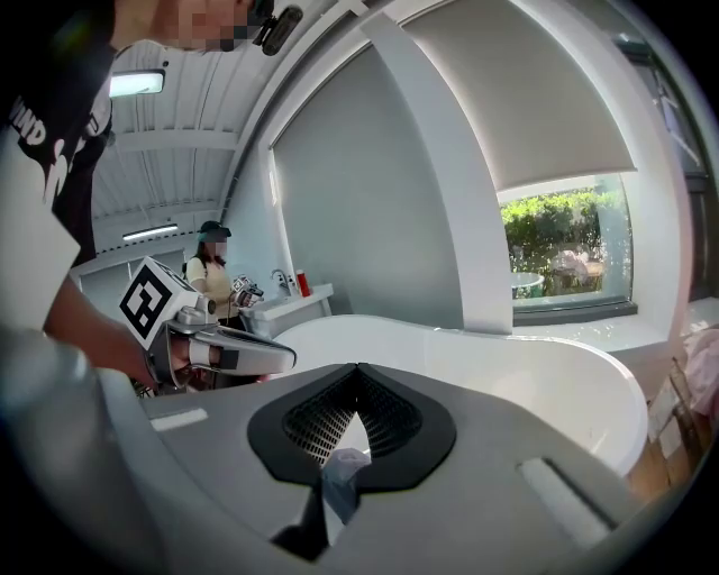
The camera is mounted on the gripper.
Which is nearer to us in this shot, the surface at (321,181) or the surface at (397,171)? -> The surface at (397,171).
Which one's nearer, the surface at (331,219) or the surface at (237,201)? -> The surface at (331,219).
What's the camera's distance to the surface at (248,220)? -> Approx. 2.01 m.
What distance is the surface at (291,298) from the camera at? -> Approx. 1.22 m.
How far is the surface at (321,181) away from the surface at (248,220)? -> Approx. 1.48 m.
